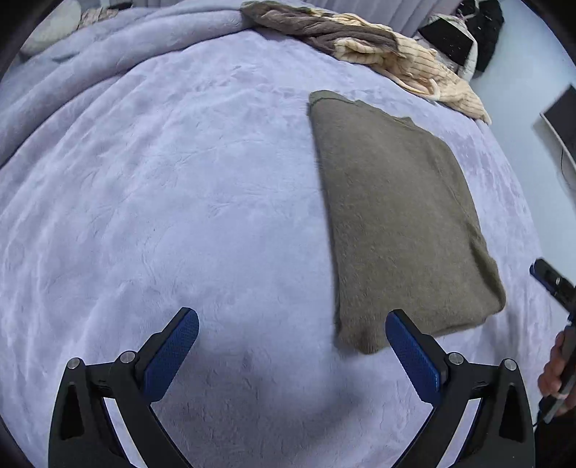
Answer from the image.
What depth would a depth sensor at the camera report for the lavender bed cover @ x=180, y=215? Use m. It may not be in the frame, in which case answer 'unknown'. Approx. 0.167 m
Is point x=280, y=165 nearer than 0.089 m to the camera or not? No
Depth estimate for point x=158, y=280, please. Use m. Approx. 0.141 m
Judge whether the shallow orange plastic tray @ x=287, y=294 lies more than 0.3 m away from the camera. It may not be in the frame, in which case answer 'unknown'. unknown
